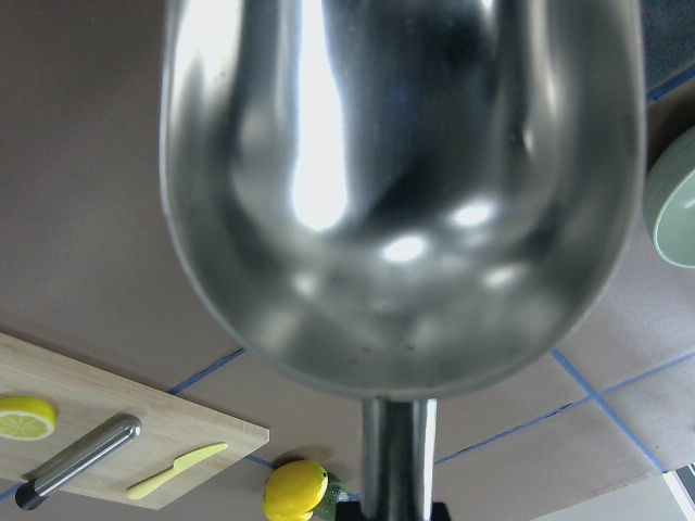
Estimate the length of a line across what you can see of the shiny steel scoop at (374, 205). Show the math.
True size ≈ 12.5 cm
Edge pixels: (164, 205), (634, 205)
Size in the image = 634 - 164 = 470 px
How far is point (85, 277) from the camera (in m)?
0.405
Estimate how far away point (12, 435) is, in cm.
49.5
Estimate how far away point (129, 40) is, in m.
0.284
